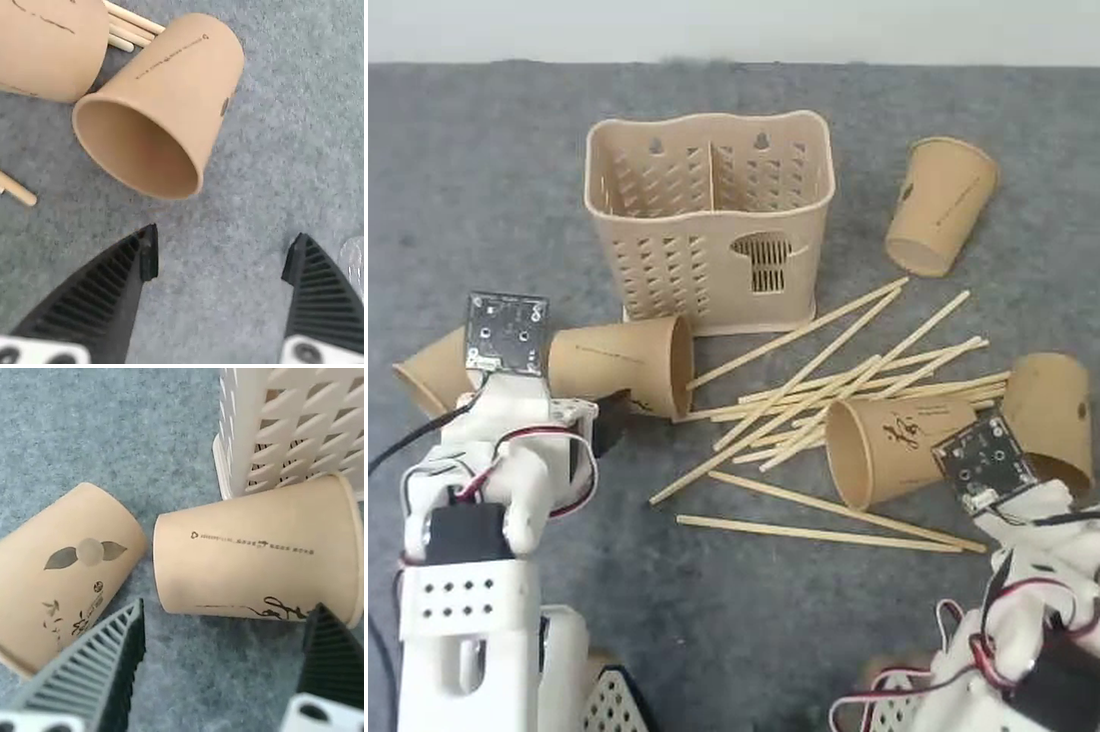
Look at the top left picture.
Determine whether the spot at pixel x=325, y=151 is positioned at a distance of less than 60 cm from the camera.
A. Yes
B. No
A. Yes
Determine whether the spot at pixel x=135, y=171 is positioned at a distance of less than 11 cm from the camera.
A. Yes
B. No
B. No
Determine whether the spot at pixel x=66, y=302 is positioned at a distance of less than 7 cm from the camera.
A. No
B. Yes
A. No
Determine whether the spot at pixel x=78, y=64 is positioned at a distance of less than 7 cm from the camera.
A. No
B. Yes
A. No
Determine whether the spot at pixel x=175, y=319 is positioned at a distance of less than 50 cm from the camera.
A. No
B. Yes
B. Yes
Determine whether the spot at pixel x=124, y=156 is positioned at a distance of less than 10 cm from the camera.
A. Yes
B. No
B. No
